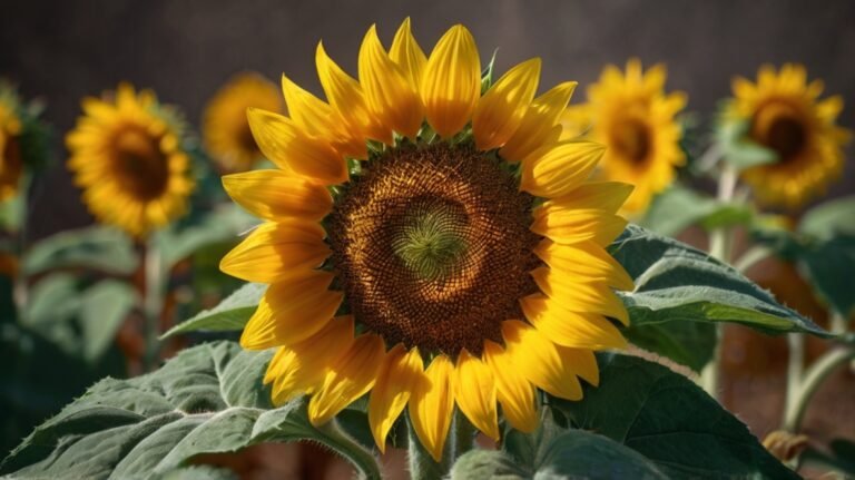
Can you estimate how wide the sunflower at (428, 241) actually is?
20.0 cm

Edge to edge, how wide is the brown seed disc at (461, 268)?
10.6 cm

How long would a straight line from the green leaf at (696, 287) to the yellow petal at (451, 81) be?
15.6 cm

For a two-finger grasp, how wide is the yellow petal at (451, 81)?
2.9 cm

What depth would a depth sensor at the camera report for the yellow petal at (451, 81)?
83.3 cm

